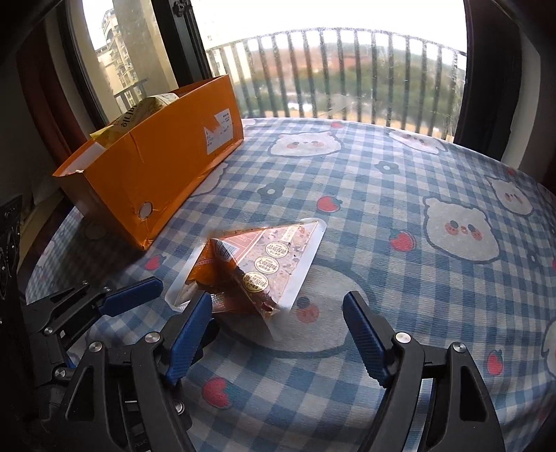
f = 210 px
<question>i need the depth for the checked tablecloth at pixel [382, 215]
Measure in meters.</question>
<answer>The checked tablecloth at pixel [382, 215] appears at a camera distance of 0.179 meters.</answer>
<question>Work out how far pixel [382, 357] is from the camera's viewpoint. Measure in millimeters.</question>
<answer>The range from the camera to pixel [382, 357] is 64 millimeters.</answer>
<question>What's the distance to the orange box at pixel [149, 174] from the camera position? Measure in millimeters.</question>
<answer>Relative to the camera, the orange box at pixel [149, 174] sits at a depth of 177 millimeters.</answer>
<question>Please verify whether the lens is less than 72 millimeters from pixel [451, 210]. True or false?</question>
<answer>False</answer>
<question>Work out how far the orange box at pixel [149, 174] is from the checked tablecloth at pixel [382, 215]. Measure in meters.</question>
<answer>The distance from the orange box at pixel [149, 174] to the checked tablecloth at pixel [382, 215] is 0.226 meters.</answer>
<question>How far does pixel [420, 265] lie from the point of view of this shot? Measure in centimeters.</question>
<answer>From the lens, pixel [420, 265] is about 14.3 centimeters away.</answer>
